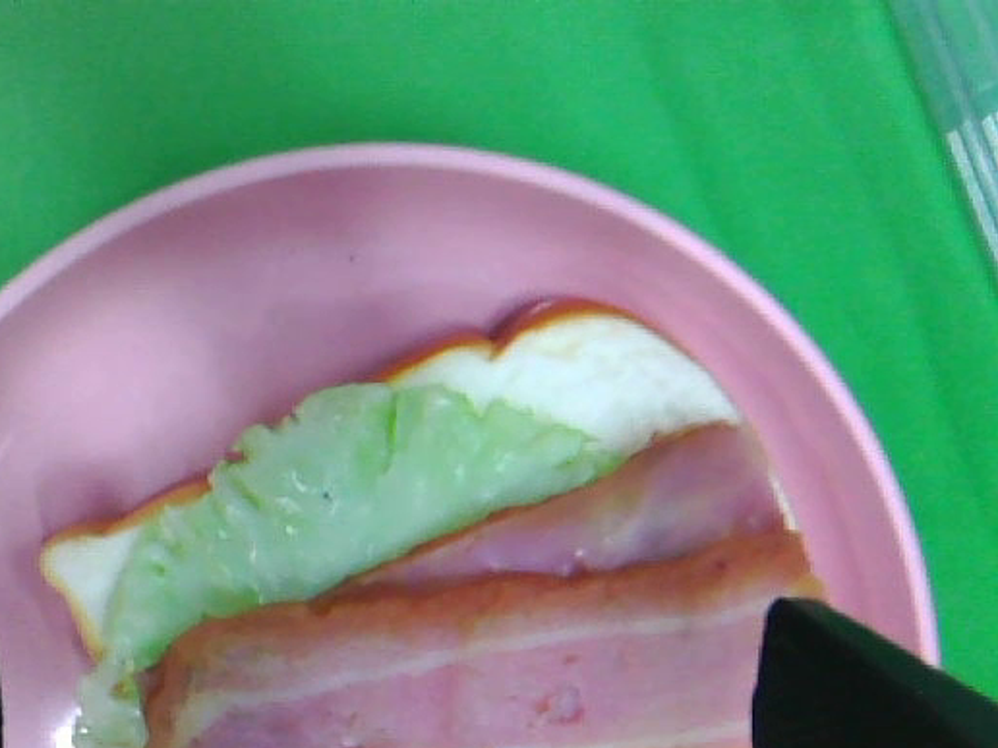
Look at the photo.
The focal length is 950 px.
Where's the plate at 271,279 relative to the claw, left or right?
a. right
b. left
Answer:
b
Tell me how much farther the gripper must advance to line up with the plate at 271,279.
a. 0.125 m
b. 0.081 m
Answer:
b
